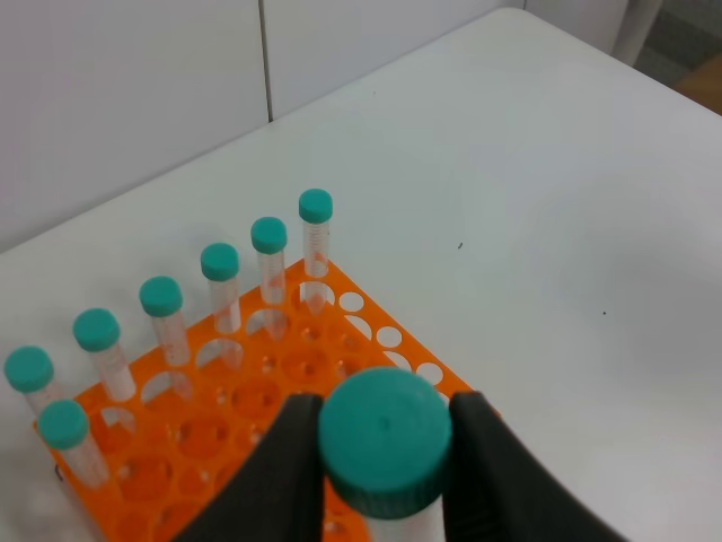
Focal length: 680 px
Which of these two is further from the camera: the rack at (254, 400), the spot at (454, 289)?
the spot at (454, 289)

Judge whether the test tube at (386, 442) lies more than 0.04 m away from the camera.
yes

